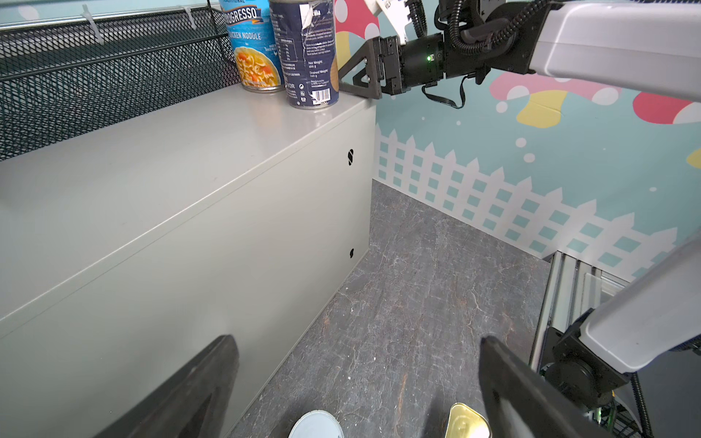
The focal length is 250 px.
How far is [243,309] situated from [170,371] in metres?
0.079

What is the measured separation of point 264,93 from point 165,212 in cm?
24.4

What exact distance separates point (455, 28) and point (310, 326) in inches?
19.52

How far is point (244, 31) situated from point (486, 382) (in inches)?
15.98

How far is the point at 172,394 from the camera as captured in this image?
0.065m

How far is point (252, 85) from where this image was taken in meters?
0.360

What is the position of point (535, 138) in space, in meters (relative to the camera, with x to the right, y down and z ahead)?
(0.378, -0.142, 0.514)

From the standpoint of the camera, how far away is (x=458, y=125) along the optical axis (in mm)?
600

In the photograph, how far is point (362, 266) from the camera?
1.879ft

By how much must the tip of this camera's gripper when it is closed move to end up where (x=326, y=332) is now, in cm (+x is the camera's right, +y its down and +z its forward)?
(-5.4, 16.6, 37.3)

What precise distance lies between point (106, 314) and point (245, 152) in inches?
6.25

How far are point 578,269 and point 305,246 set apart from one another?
63.0 centimetres

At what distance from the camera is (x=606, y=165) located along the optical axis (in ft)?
1.518

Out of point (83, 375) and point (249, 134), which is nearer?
point (83, 375)

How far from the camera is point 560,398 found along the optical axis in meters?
0.066

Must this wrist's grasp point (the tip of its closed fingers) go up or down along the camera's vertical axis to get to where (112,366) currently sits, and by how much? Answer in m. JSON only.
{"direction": "down", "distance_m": 0.059}

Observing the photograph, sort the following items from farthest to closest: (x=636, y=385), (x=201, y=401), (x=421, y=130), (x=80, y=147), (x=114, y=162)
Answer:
(x=421, y=130) > (x=636, y=385) > (x=80, y=147) > (x=114, y=162) > (x=201, y=401)

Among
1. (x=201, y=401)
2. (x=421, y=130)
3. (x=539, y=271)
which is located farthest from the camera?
(x=421, y=130)

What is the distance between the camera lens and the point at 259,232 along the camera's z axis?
26.4 centimetres

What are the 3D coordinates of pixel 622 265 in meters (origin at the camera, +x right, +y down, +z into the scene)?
(0.581, 0.111, 0.531)

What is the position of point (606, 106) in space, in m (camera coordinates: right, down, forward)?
(0.436, -0.170, 0.424)

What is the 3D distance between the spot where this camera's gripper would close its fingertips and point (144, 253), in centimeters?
17.2

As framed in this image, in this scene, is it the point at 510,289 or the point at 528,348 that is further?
the point at 510,289

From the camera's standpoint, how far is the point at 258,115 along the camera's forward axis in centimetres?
30.9

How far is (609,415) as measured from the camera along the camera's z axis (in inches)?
14.91

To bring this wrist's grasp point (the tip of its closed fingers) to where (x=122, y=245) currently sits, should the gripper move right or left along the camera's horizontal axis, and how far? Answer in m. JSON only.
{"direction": "left", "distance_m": 0.155}

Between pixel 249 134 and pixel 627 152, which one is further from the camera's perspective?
pixel 627 152
